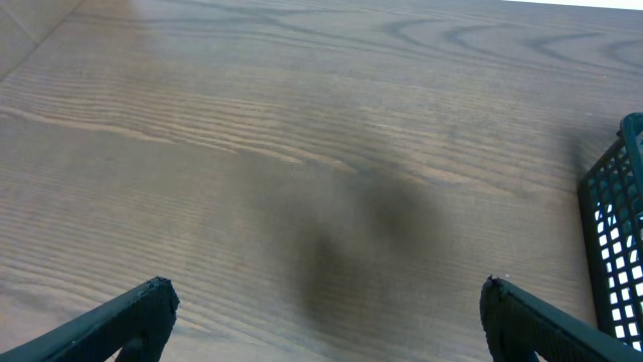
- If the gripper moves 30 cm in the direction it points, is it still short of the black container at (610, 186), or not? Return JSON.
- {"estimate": false}
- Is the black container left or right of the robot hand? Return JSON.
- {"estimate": "right"}
